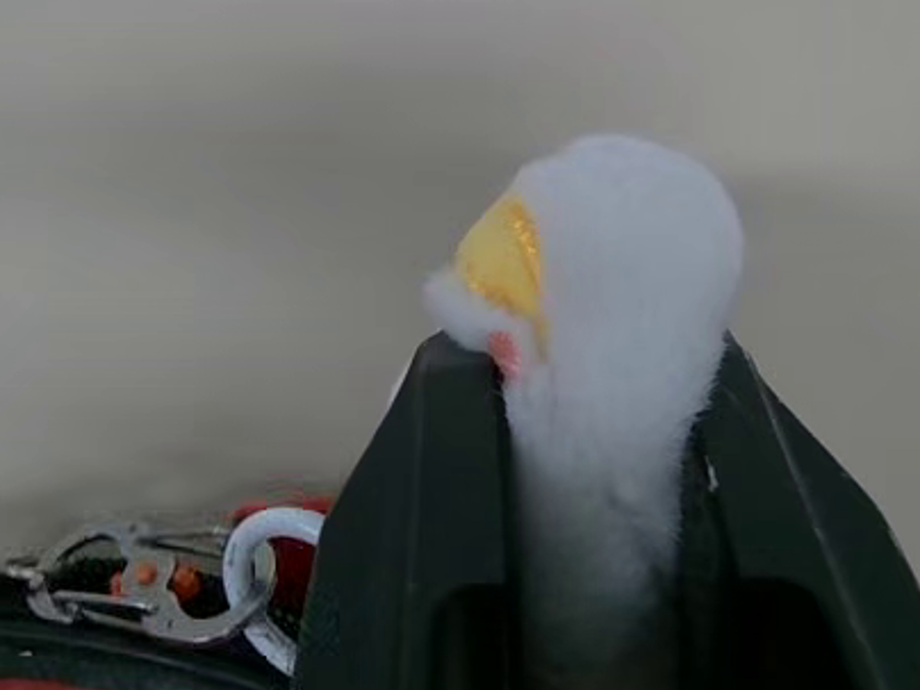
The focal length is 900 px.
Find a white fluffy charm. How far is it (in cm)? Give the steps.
Location: (593, 278)
Edges: (525, 652), (605, 137)
Size in the image = sqrt((605 - 525)^2 + (652 - 137)^2) = 521 px
Real size ≈ 4.4 cm
Distance from the camera = focal length * real size / size in the image = 900 * 4.4 / 521 = 7.6 cm
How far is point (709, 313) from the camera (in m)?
0.072
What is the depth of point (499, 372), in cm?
7.4
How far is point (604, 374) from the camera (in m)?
0.069
